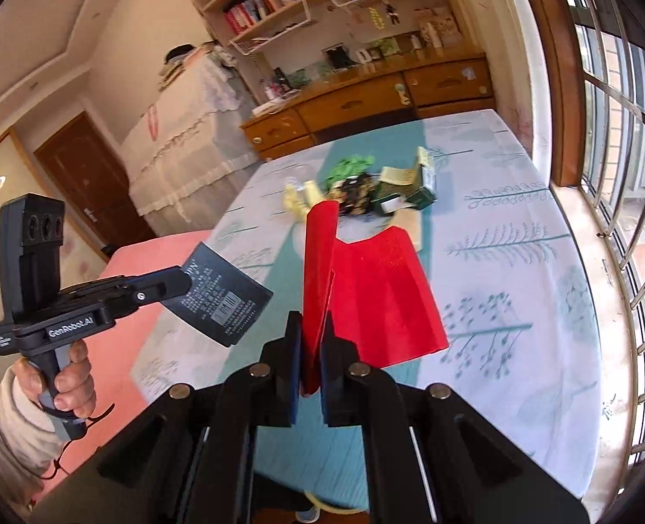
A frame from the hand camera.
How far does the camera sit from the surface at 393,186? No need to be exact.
About 359 mm
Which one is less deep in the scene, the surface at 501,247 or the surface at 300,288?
The surface at 501,247
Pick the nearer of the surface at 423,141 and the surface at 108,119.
The surface at 423,141
